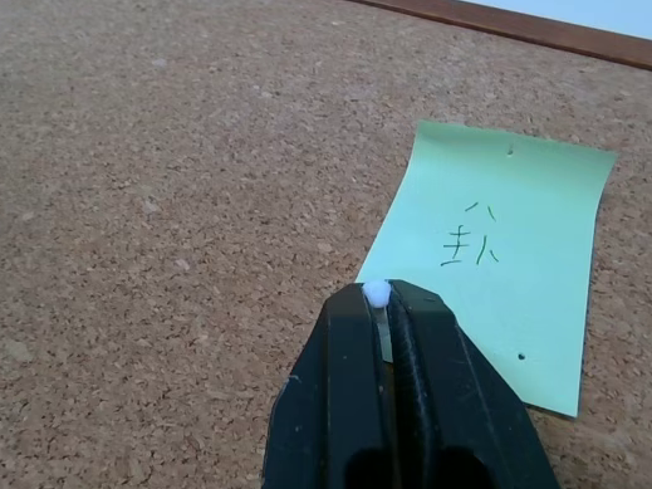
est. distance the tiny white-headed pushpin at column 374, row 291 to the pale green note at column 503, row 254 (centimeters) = 3.9
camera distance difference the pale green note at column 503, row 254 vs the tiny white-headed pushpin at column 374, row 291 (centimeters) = 2.0
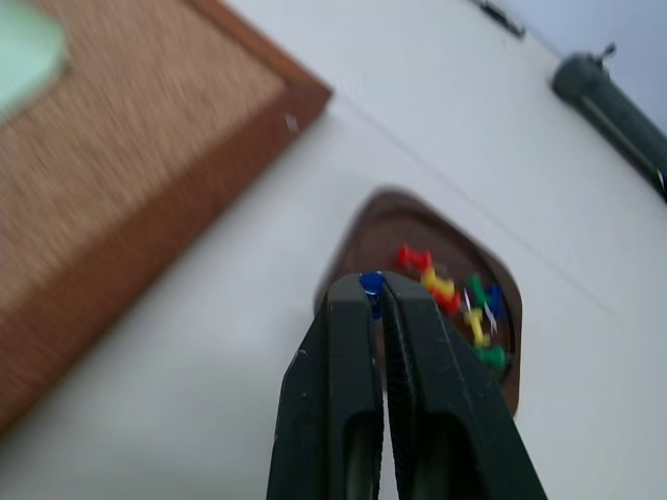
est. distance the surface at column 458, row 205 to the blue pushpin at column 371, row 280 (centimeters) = 16.8
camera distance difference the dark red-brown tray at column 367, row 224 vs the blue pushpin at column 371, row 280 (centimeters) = 7.5
